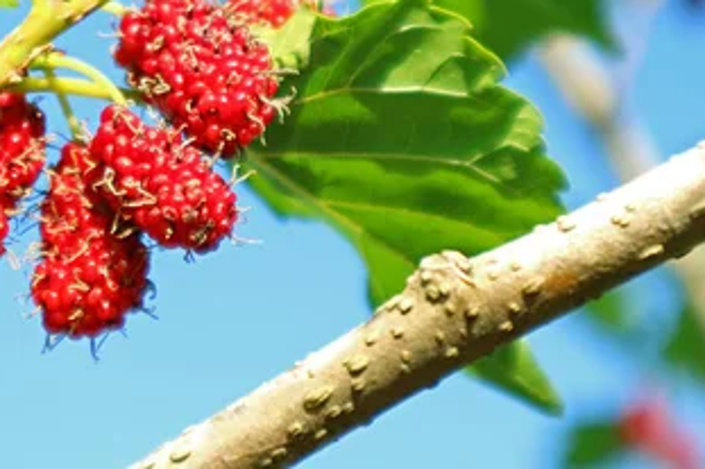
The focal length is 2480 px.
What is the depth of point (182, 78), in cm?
26.4
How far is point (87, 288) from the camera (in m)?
0.267
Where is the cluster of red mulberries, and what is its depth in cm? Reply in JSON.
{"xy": [100, 168], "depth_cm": 26.6}
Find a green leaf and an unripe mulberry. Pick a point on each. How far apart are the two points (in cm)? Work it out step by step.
Green leaf: at (411, 150), depth ≈ 28.0 cm
Unripe mulberry: at (85, 257), depth ≈ 26.7 cm
Gap across the image ≈ 3.8 cm
Depth gap = 28.0 − 26.7 = 1.3 cm
Distance = √(gap across the image² + depth gap²) = √(3.8² + 1.3²) = 4.0 cm
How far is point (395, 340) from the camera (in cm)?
25.5
